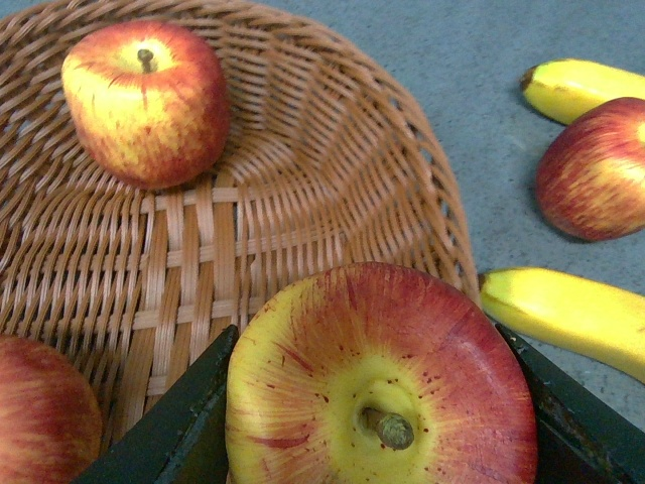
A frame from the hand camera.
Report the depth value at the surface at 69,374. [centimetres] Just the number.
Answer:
13.4
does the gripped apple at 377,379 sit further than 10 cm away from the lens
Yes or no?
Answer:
no
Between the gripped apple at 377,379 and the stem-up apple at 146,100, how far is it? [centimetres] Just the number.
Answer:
14.2
